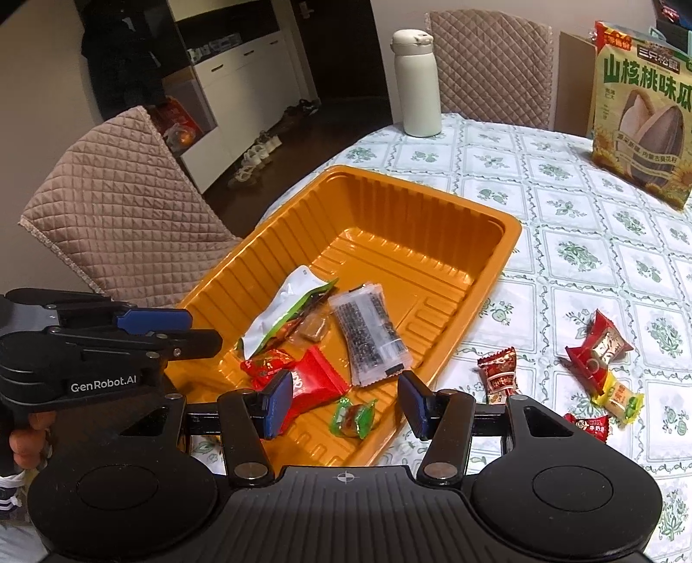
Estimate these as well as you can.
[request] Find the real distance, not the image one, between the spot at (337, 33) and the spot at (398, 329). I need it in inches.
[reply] 117.6
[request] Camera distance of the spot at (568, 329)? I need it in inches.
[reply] 9.4
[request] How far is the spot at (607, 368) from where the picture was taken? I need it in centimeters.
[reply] 18.7
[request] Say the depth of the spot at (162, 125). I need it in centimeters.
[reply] 165.7
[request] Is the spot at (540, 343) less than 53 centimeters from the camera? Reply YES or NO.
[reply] YES
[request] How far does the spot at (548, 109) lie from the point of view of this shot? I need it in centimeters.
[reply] 79.6
